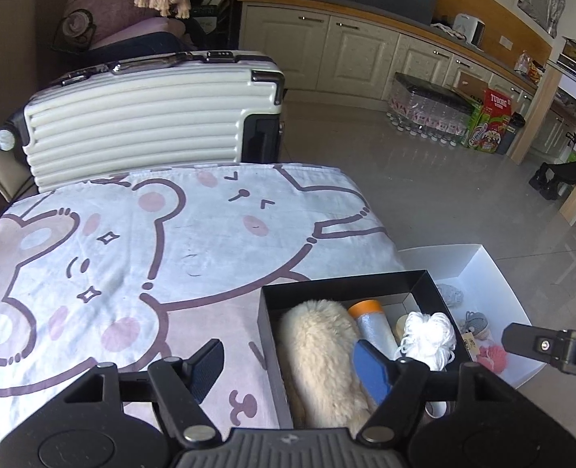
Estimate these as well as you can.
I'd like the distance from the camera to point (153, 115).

17.2 in

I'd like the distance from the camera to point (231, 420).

9.6 in

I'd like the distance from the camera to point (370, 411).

8.5 in

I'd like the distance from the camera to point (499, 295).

20.7 in

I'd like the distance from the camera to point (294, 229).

17.4 in

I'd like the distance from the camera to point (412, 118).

47.7 in

